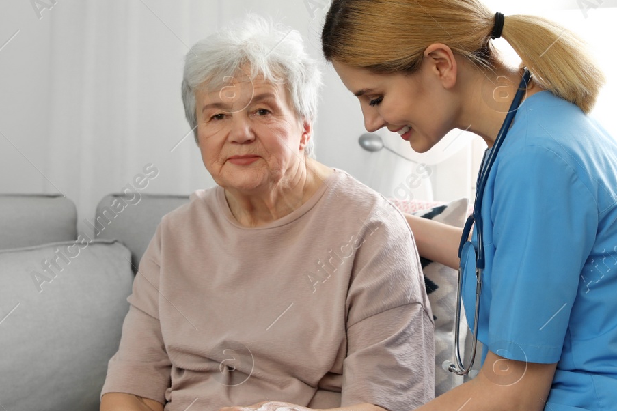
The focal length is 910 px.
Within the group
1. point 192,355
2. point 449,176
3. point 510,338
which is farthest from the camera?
point 449,176

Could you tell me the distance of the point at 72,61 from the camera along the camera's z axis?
10.5 feet

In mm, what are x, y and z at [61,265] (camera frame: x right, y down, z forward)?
(-590, 144, 2228)

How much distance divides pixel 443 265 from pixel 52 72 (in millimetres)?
1839

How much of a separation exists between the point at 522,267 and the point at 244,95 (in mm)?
775

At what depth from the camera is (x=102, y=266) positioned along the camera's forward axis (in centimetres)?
228

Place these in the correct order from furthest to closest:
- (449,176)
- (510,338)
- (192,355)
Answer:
(449,176), (192,355), (510,338)

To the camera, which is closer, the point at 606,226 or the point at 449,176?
the point at 606,226

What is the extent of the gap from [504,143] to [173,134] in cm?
204

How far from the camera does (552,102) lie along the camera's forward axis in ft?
4.06

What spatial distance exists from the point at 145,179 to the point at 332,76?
29.4 inches

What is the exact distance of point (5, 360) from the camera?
203 cm

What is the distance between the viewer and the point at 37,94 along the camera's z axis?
314cm

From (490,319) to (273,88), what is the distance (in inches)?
28.9

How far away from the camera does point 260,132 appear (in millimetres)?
1743

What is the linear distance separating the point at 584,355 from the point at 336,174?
76 cm

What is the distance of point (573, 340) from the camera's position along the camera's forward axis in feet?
3.92

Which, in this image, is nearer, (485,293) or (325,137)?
(485,293)

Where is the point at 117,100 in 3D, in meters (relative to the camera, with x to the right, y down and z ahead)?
(-0.65, -0.36, 3.18)

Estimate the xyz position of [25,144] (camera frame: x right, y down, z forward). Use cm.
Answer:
(-93, -20, 310)

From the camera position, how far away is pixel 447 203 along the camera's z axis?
1985 mm

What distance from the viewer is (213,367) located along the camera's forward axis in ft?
5.64
